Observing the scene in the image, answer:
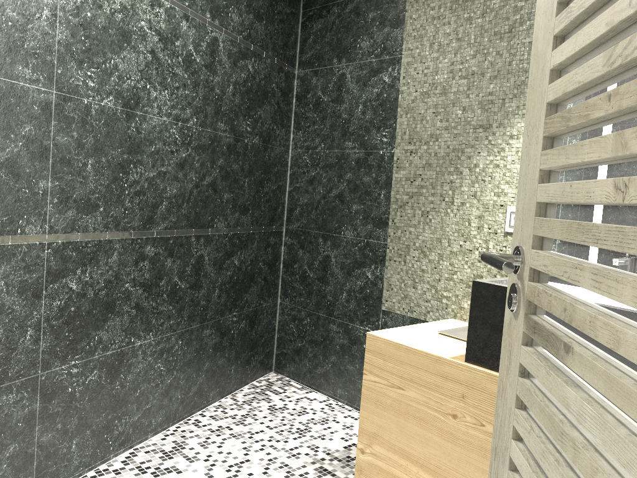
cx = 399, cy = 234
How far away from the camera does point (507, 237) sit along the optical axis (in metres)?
2.71

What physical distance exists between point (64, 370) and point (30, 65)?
121 cm

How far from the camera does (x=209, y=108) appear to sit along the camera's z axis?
9.81ft

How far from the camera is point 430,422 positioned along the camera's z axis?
220 cm

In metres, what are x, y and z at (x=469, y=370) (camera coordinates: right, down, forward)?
(0.26, 0.52, 2.07)

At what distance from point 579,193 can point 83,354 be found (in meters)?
2.27

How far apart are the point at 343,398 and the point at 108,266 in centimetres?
170

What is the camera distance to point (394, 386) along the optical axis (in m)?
2.33

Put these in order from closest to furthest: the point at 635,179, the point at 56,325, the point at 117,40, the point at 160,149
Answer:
the point at 635,179
the point at 56,325
the point at 117,40
the point at 160,149

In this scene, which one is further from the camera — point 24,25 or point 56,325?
point 56,325

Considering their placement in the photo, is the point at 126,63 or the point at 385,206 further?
the point at 385,206

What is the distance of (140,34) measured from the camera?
2.45 metres

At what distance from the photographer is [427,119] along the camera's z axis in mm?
3069

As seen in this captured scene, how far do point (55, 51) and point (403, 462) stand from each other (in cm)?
213

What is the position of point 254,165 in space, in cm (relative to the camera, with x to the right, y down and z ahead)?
(-93, -45, 348)

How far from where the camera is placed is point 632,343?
68 cm

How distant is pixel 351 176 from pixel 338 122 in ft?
1.28

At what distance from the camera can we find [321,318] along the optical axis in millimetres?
3663

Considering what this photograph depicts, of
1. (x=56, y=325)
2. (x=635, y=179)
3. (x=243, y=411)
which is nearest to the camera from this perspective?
(x=635, y=179)

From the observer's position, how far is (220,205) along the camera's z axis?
10.4 ft

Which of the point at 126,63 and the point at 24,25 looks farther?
the point at 126,63

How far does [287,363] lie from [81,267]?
6.21 feet

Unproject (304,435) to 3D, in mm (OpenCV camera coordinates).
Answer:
(-529, 1106, 3001)
